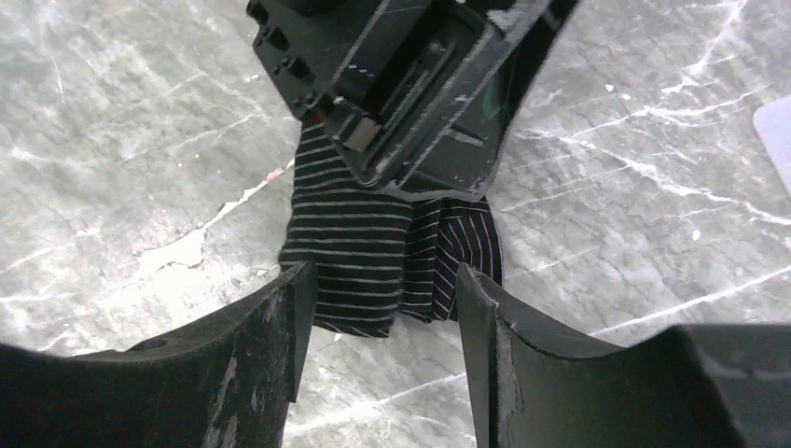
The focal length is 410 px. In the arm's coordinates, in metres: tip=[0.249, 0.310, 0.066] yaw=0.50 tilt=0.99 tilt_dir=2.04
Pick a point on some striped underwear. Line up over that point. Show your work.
Striped underwear: at (385, 245)
Spot straight below the gripper: (386, 272)
Gap right in the picture ~ 0.000 m
Gap up in the picture ~ 0.012 m
Picture right, in the arm's axes = (cos(yaw), sin(yaw)) = (cos(0.50), sin(0.50)) = (0.878, 0.479)
Picture up, in the arm's axes = (-sin(yaw), cos(yaw)) = (-0.479, 0.878)
Move = gap right * picture right + gap up * picture up = 0.000 * (0.878, 0.479) + 0.012 * (-0.479, 0.878) = (-0.006, 0.011) m
Goal = tip + move = (0.249, 0.310) + (-0.006, 0.011) = (0.243, 0.321) m
Distance to move = sqrt((-0.006)**2 + 0.011**2) = 0.013 m
Lined up to begin with (within 0.02 m)? 0.013 < 0.02, so yes
